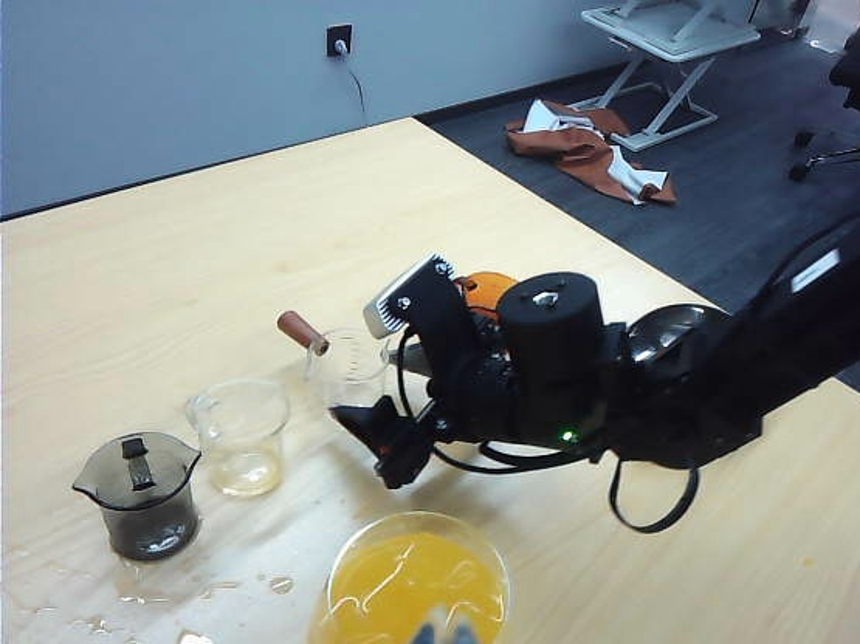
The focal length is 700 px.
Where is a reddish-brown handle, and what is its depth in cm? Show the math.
Location: (290, 324)
Edges: (280, 315), (325, 351)
Apparent size = √((325 − 280)² + (351 − 315)²) = 58 px
True size ≈ 4.9 cm
Distance from the camera = focal length × true size ÷ apparent size = 700 × 4.9 ÷ 58 = 59.1 cm
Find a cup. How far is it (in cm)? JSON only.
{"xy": [239, 417], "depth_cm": 53.9}
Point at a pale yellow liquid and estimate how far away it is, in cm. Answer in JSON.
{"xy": [388, 584], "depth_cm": 26.8}
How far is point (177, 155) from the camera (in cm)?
205.8
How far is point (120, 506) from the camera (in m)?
0.400
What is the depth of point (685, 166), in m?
2.995
